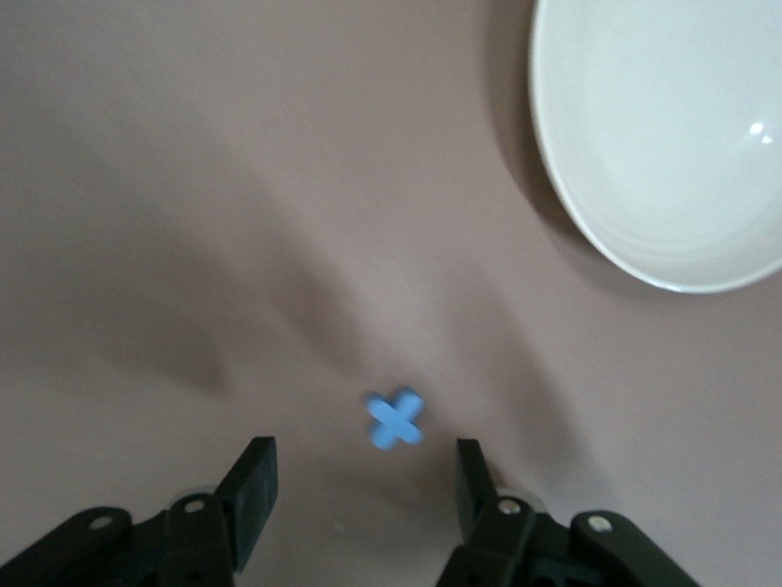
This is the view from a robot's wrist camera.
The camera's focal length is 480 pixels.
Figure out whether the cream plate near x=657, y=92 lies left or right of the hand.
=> I'm going with right.
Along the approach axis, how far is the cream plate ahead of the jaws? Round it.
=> Looks like 0.07 m.
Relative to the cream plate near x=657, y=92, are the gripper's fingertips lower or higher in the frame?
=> In the frame, the gripper's fingertips appear lower than the cream plate near x=657, y=92.
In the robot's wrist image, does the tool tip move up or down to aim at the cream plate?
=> The gripper should go up.
